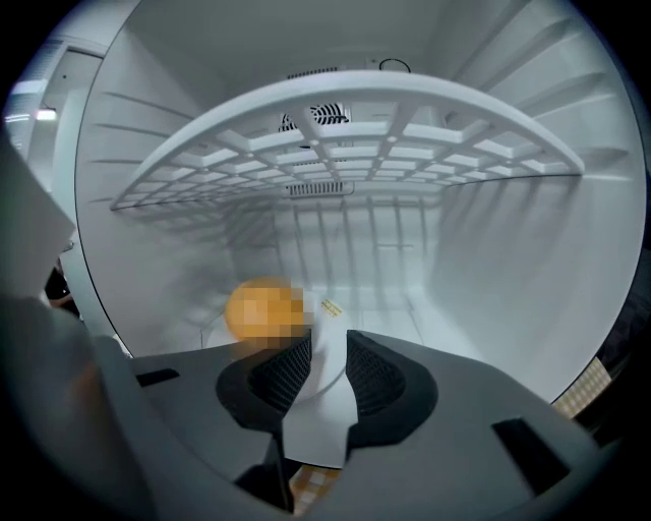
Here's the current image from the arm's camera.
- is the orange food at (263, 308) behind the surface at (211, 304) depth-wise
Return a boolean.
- false
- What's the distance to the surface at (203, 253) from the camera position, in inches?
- about 8.1 inches
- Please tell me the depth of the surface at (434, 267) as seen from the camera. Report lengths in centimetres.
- about 19.2 centimetres
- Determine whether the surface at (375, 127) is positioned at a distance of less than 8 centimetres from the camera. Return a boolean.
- true
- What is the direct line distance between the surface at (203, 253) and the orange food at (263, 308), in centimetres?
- about 17.8 centimetres
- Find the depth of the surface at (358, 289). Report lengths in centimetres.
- about 23.4 centimetres
